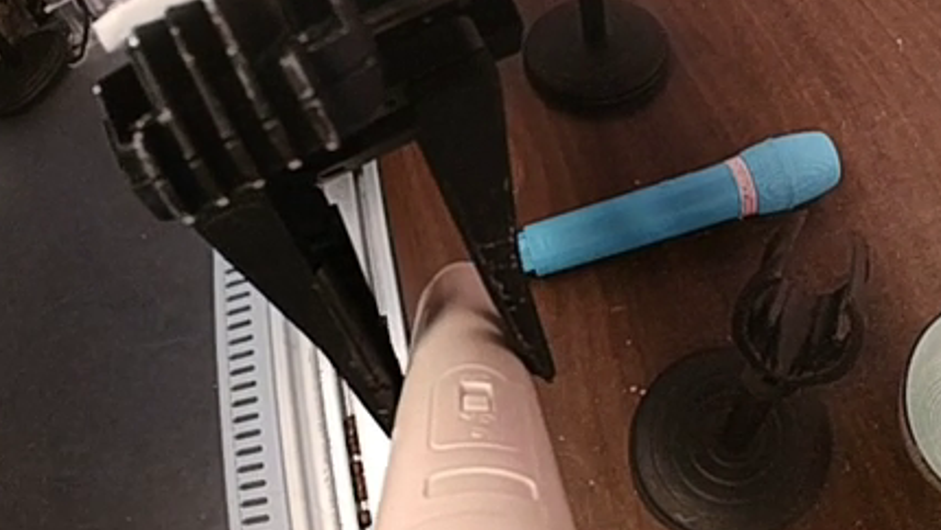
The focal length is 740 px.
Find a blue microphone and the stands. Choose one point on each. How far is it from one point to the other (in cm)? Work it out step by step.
Blue microphone: at (677, 204), depth: about 43.0 cm
Stands: at (732, 430), depth: about 34.8 cm
Offset across the image: about 11.5 cm
Depth offset = 43.0 - 34.8 = 8.2 cm
Total distance = sqrt(offset across the image^2 + depth offset^2) = sqrt(11.5^2 + 8.2^2) = 14.1 cm
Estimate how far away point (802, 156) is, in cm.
41.8
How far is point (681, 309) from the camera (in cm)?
42.5
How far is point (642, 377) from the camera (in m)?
0.409
